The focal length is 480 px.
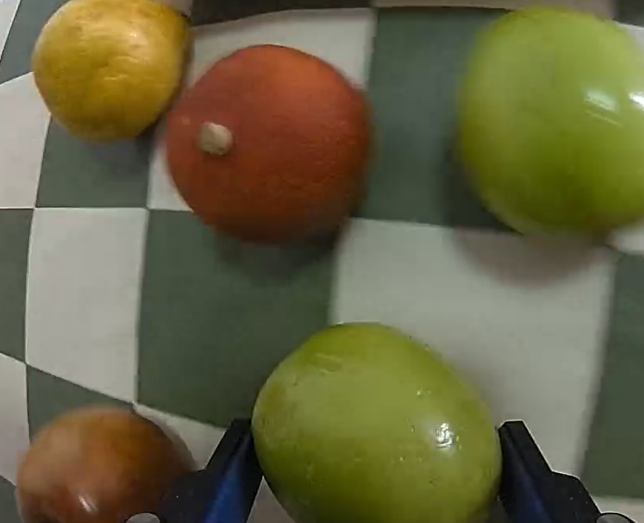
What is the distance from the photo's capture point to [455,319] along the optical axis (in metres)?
0.134

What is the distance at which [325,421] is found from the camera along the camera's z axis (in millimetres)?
91

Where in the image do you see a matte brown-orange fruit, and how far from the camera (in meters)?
(269, 141), 0.103 meters

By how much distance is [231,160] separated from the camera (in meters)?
0.105

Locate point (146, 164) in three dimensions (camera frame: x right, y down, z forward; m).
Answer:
(-0.069, -0.039, 0.178)

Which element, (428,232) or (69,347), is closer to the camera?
(428,232)

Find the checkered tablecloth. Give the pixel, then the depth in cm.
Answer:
(239,275), 16.0 cm

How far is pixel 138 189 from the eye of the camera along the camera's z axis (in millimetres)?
179

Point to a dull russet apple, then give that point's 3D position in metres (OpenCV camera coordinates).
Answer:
(97, 470), at (-0.070, 0.060, 0.125)

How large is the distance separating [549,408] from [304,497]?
0.250 ft

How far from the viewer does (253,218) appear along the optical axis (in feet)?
0.373

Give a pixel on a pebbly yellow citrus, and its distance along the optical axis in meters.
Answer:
(110, 63), 0.135 meters

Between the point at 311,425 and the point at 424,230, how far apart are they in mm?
71

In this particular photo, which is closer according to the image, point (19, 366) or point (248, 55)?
point (248, 55)

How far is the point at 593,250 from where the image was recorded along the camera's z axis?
121 millimetres

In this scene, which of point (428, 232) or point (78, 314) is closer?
point (428, 232)

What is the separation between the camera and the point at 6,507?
0.216 m

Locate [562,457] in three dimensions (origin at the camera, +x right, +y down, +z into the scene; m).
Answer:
(0.070, 0.057, 0.120)

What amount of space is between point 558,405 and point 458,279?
0.156 ft

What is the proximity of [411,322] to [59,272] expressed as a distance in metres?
0.156

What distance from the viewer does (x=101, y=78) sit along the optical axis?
13.7 centimetres
